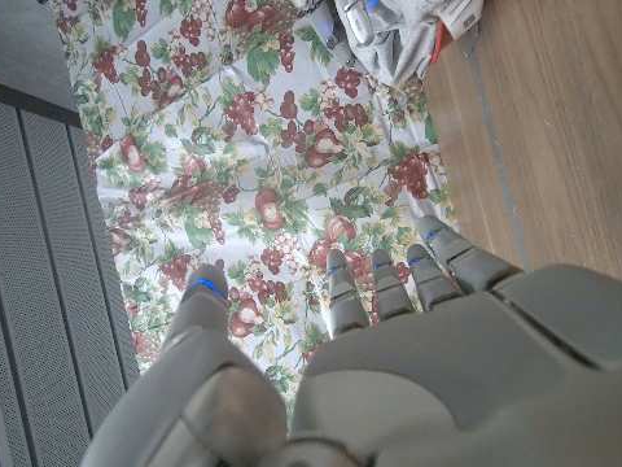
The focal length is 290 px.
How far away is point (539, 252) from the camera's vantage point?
278 millimetres

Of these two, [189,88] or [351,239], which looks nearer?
[351,239]

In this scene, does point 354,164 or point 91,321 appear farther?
point 91,321

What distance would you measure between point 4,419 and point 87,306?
444 millimetres

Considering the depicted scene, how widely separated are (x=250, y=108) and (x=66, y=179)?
1244 mm

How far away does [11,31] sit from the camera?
1.070m

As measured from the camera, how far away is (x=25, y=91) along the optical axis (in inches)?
53.44

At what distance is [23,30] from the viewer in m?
1.077

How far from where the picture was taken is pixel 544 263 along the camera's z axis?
275 mm

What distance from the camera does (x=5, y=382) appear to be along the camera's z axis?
3.370 feet

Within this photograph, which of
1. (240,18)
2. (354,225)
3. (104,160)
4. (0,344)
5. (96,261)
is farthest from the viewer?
(96,261)

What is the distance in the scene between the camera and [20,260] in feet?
3.800

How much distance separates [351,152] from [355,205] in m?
0.113

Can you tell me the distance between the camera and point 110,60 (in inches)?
31.28

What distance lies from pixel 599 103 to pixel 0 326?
63.43 inches

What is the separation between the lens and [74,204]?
4.647 feet

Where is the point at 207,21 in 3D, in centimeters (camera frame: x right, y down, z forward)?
(-24.8, -46.9, 72.4)

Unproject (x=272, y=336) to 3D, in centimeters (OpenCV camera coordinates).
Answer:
(-8.9, 22.2, 66.1)

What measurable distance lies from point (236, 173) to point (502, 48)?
0.575 m

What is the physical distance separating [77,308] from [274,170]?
4.029 feet

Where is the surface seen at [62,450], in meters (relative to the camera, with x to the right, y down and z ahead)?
(-0.975, 0.787, 1.116)

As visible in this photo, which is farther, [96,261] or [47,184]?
[96,261]

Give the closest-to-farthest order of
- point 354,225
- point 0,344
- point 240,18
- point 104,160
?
point 354,225, point 240,18, point 104,160, point 0,344
